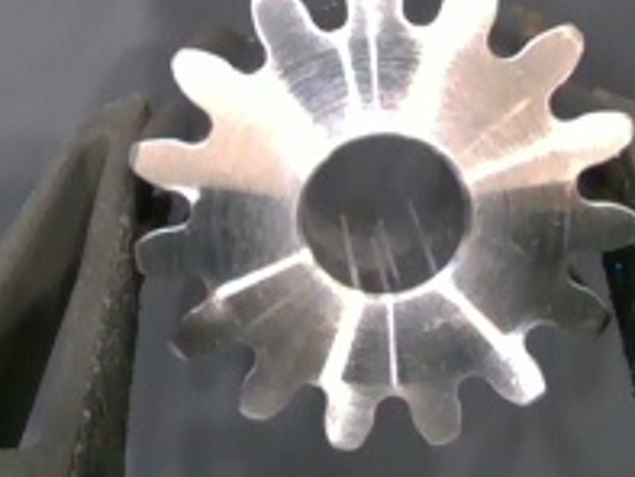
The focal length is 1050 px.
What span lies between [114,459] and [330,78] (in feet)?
0.13

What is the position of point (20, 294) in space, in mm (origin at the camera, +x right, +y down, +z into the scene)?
(-25, 5, 88)

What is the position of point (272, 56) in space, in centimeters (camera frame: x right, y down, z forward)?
(-0.4, -1.7, 9.6)

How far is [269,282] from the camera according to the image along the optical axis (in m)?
0.10

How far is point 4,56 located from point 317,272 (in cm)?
8.6

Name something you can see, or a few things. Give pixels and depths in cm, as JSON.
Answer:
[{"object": "larger gear", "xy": [494, 149], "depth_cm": 10.0}]

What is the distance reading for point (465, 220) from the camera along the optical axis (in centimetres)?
10.3

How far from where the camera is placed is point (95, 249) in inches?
3.62

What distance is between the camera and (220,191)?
9.9 cm

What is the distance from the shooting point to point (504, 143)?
9.9cm

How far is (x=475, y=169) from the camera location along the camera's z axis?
0.10m

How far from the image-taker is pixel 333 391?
4.18 inches

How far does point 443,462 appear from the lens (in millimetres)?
198
